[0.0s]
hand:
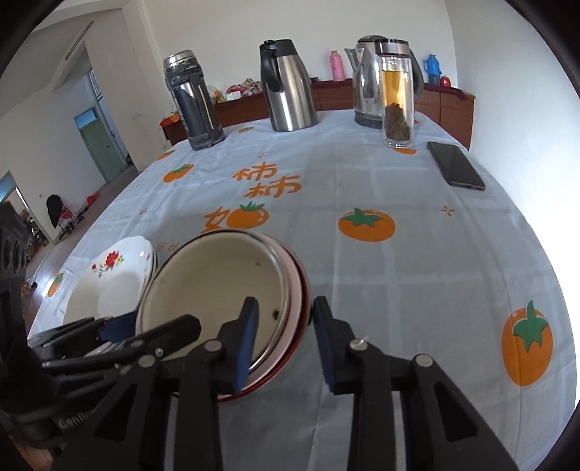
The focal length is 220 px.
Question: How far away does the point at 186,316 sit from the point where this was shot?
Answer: About 12.6 cm.

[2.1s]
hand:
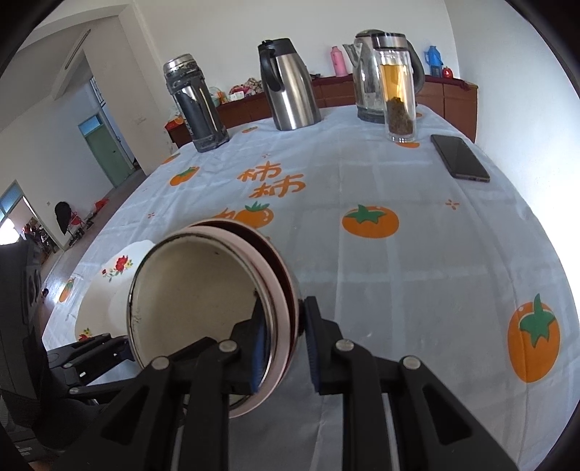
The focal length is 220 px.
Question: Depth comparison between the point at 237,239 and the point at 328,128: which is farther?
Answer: The point at 328,128.

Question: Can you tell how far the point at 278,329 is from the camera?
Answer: About 9.8 cm.

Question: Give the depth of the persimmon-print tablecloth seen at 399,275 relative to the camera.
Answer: About 17.7 cm.

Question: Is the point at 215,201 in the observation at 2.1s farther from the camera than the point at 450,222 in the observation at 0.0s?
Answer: Yes.

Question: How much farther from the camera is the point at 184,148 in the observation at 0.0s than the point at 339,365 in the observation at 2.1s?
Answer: 61.2 cm.

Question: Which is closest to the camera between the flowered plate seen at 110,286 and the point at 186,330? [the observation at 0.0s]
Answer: The point at 186,330.

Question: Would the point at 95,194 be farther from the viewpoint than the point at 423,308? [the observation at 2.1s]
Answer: Yes.

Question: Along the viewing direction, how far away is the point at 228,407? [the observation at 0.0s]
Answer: About 13.1 cm.

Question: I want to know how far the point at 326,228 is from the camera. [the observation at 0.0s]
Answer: About 24.1 cm.

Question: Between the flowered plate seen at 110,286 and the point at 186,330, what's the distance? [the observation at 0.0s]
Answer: About 20.8 cm.

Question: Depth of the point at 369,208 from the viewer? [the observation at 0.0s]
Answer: About 24.9 cm.

